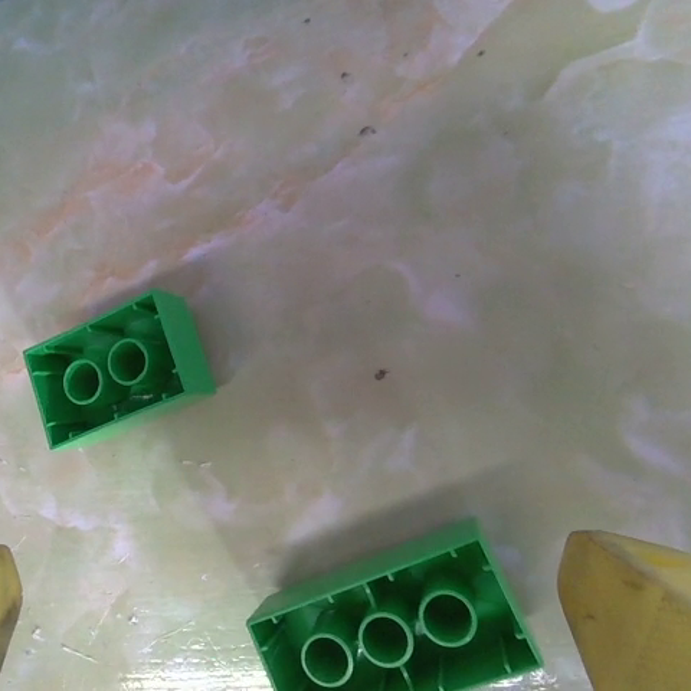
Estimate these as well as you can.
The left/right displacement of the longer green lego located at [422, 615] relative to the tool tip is 33 millimeters right.
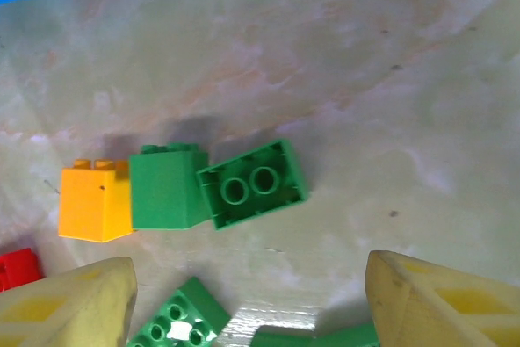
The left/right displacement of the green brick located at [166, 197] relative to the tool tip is 40 millimeters left.
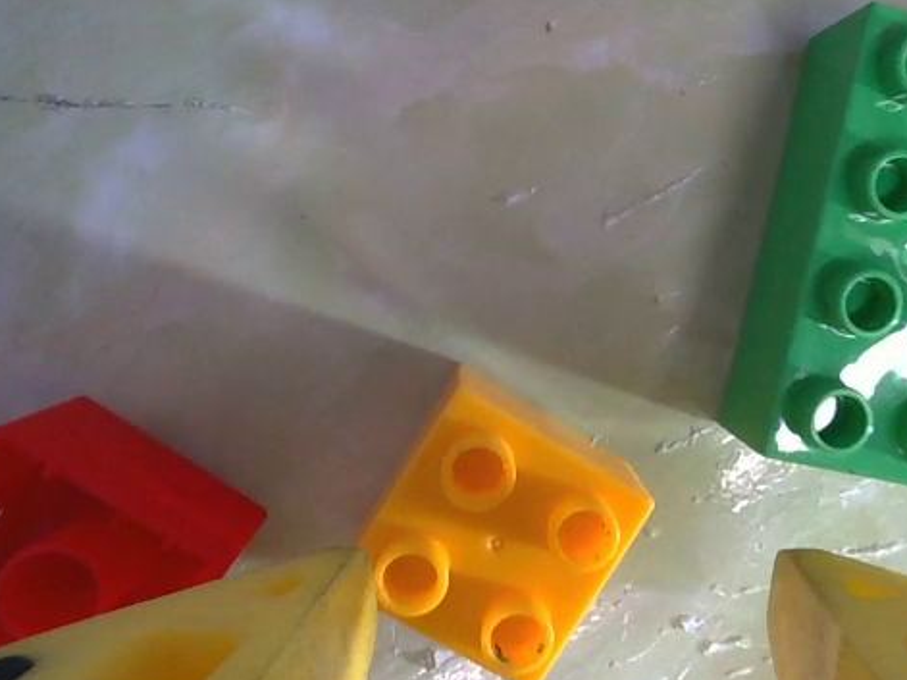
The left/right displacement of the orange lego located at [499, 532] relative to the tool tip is 10 millimeters left.
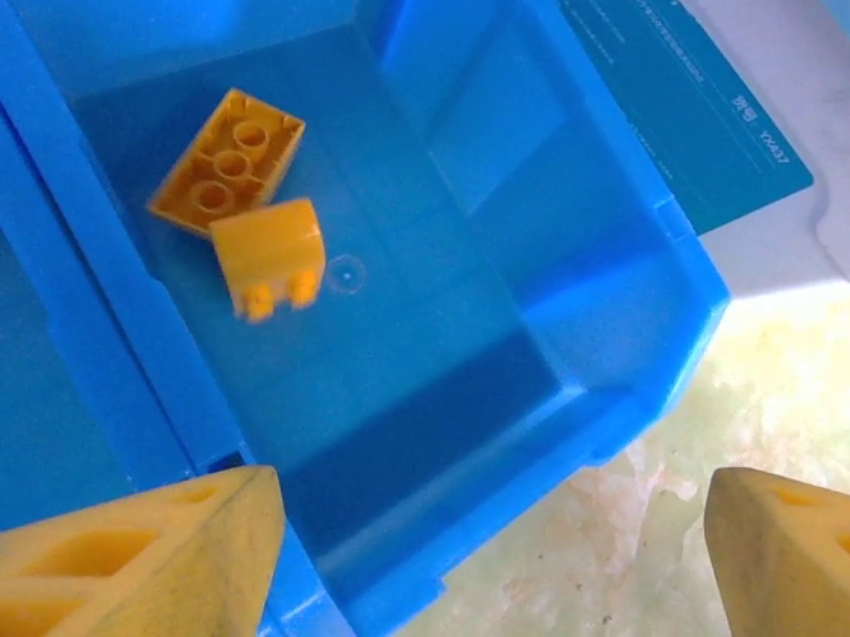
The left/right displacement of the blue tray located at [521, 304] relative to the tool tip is 12 millimeters right.
